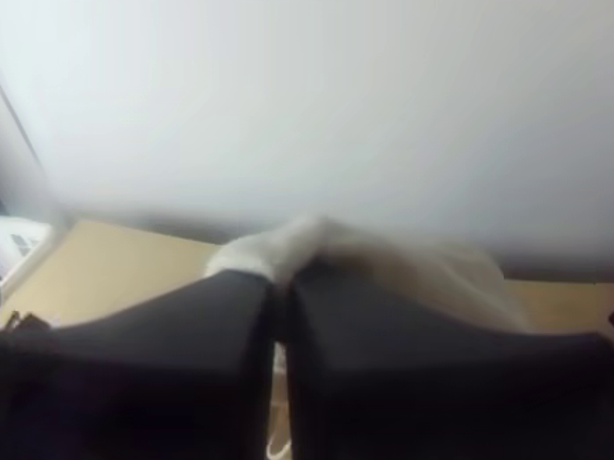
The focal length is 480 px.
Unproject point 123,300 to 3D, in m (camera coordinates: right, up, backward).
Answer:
(-0.290, -0.121, -0.728)

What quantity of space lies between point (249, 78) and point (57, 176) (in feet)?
2.59

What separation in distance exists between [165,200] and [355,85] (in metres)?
0.55

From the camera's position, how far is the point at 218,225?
965 millimetres

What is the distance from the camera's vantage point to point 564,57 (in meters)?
0.46

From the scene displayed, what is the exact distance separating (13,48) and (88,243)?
0.51m

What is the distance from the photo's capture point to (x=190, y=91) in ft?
2.46

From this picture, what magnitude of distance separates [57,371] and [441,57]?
57.1 centimetres

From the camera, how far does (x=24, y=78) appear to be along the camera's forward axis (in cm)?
96.2

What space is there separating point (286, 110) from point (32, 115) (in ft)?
2.50

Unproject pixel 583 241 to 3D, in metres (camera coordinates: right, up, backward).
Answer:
(0.404, -0.034, -0.621)

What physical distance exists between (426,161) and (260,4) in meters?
0.31

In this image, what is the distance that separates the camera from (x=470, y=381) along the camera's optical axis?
0.04 meters

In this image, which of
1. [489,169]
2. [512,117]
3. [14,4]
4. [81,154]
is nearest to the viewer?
[512,117]

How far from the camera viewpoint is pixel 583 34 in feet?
1.43

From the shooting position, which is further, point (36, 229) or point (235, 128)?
point (36, 229)

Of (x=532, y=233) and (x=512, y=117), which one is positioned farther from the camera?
(x=532, y=233)

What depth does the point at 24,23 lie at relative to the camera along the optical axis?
0.83 meters

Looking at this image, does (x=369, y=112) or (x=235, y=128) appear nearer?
(x=369, y=112)

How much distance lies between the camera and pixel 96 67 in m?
0.82

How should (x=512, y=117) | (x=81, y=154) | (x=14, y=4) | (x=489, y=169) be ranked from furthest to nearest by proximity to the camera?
(x=81, y=154) → (x=14, y=4) → (x=489, y=169) → (x=512, y=117)

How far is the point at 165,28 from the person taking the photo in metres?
0.68

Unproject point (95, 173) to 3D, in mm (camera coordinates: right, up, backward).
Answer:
(-507, 122, -1069)
